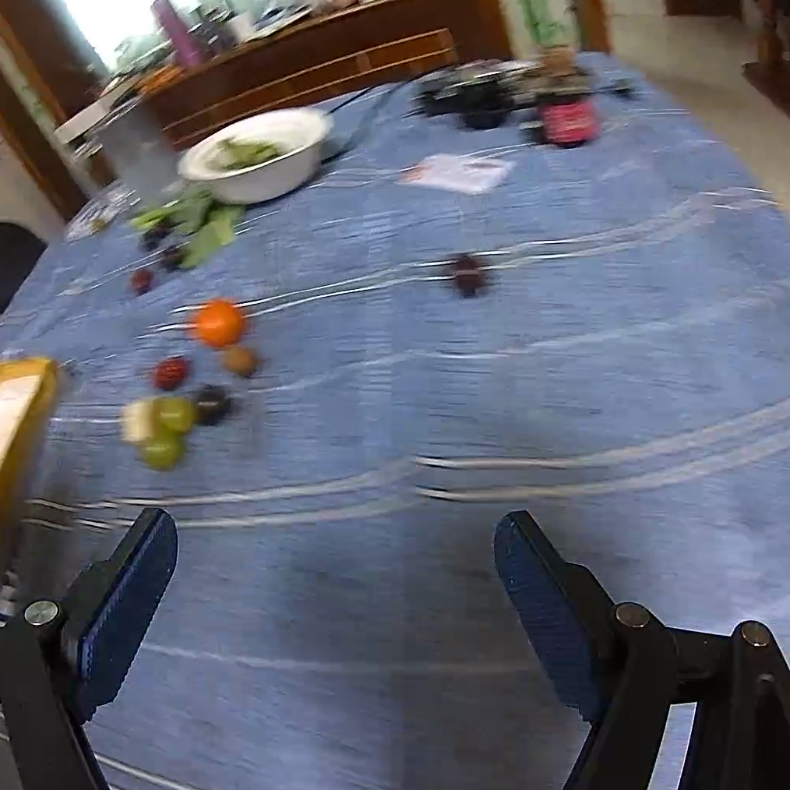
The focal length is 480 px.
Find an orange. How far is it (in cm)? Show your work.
Pixel: (217, 323)
Opposite edges: (201, 341), (236, 307)
Size in the image = sqrt((236 - 201)^2 + (341 - 307)^2) = 49 px
Actual size ≈ 3.3 cm
Distance = focal length * actual size / size in the image = 480 * 3.3 / 49 = 32.3 cm
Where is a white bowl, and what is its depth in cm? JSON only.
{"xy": [300, 130], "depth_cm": 45.1}
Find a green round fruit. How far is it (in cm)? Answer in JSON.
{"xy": [174, 411], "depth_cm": 28.2}
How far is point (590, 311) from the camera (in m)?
0.235
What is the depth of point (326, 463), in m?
0.240
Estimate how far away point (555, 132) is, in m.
0.336
